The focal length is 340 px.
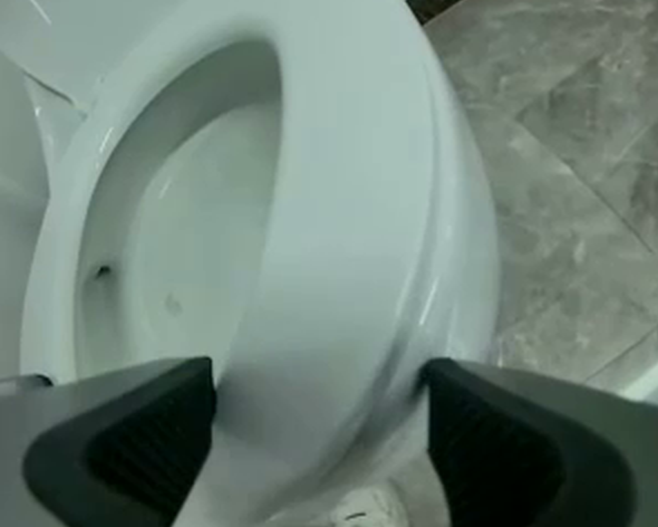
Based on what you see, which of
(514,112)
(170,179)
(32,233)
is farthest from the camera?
(32,233)

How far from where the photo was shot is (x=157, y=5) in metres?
0.260

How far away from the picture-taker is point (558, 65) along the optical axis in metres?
0.510

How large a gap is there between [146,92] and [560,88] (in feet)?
2.210

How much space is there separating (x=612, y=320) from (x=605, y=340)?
0.028m

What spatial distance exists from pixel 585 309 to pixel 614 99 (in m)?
0.372

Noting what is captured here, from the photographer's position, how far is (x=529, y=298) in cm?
45.3

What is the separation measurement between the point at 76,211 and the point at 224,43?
7.71 inches

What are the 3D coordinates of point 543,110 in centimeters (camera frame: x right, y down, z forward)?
(39.3, -25.8, 50.9)

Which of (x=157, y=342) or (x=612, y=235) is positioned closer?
(x=157, y=342)

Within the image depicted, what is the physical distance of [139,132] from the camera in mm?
292

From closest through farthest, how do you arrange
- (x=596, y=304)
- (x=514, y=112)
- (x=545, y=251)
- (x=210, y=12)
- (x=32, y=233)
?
(x=210, y=12) < (x=596, y=304) < (x=545, y=251) < (x=514, y=112) < (x=32, y=233)

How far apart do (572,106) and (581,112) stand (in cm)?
2.2

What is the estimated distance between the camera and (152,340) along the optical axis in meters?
0.296

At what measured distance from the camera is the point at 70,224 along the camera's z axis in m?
0.230

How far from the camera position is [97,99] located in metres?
0.304

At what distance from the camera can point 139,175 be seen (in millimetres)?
328

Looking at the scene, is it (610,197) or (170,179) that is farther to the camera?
(610,197)

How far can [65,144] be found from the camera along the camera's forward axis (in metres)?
0.320

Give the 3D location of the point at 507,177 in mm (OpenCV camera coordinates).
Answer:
(300, -134, 515)

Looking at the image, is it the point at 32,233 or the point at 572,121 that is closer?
the point at 572,121

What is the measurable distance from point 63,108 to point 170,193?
187 mm

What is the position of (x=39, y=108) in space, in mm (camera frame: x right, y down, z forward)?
(-358, -174, 300)
